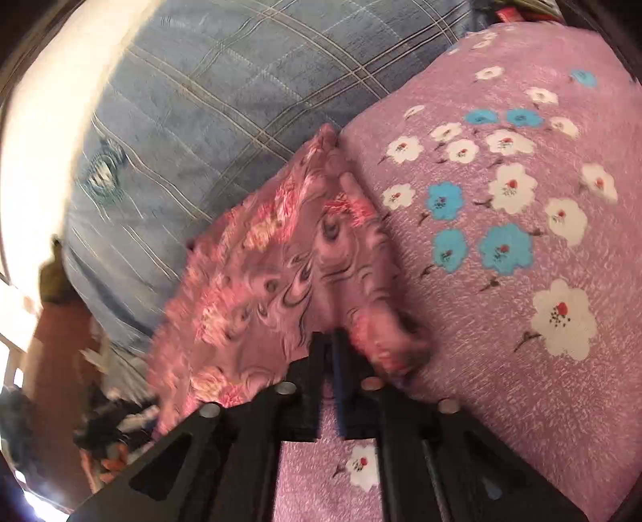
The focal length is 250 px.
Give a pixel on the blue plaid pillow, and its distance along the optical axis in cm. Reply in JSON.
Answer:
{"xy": [225, 121], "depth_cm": 27.5}

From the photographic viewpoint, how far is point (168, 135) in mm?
276

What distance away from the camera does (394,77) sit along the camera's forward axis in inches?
9.59

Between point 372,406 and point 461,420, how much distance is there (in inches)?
1.10

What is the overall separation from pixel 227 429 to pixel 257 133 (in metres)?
0.340

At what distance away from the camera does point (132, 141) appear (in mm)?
274

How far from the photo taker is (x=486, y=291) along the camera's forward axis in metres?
0.072

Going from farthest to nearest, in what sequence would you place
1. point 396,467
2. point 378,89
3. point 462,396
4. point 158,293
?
point 158,293, point 378,89, point 462,396, point 396,467

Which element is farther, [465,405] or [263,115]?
[263,115]

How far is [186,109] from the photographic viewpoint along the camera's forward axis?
0.255m

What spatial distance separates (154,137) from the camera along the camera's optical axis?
0.275 m

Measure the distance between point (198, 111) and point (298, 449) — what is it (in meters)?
0.388

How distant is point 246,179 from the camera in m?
0.337

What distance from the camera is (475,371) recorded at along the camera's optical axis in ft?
0.209

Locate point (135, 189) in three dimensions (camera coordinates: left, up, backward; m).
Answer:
(0.335, 0.148, -0.324)

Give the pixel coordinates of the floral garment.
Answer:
[281, 273]

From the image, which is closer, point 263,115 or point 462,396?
point 462,396

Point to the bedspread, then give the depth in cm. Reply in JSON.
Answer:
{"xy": [502, 281], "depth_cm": 6.8}

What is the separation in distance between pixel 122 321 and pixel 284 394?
0.682m

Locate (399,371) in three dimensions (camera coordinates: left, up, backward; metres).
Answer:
(-0.026, -0.035, -0.081)
